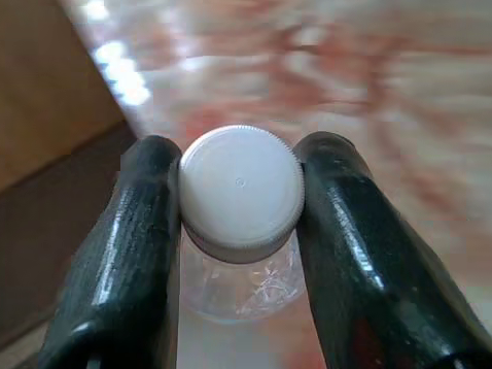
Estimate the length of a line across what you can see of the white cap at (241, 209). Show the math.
True span ≈ 3.0 cm
Endpoints: (241, 126), (241, 262)
Apparent span = 262 − 126 = 136 px
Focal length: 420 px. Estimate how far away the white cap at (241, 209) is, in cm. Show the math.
Depth = focal length × true span / apparent span = 420 × 3.0 / 136 = 9.3 cm
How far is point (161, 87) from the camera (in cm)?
36.4
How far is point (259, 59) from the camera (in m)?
0.360
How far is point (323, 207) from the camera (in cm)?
7.4
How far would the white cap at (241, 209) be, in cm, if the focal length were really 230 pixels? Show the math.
Depth = focal length × true span / apparent span = 230 × 3.0 / 136 = 5.1 cm
